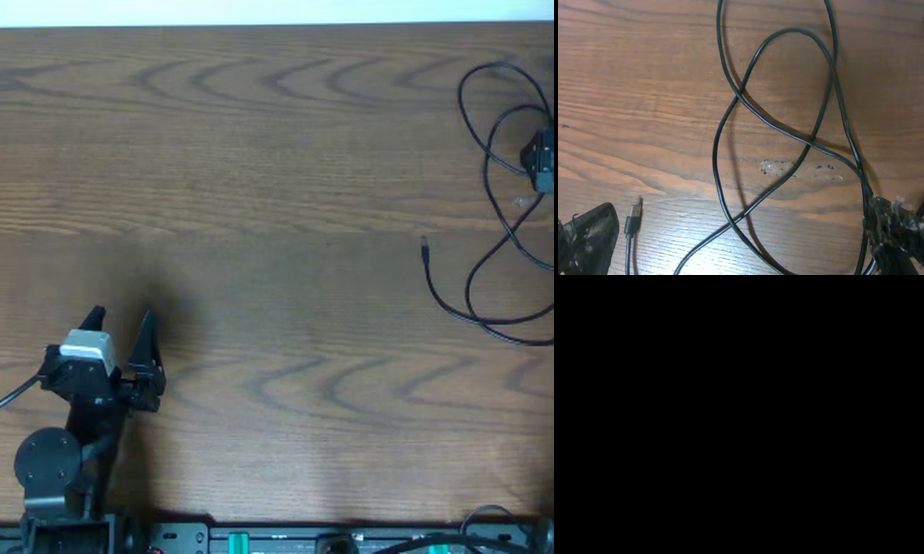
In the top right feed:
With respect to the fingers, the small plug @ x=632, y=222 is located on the left.
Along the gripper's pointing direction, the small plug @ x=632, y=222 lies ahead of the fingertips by 134 mm.
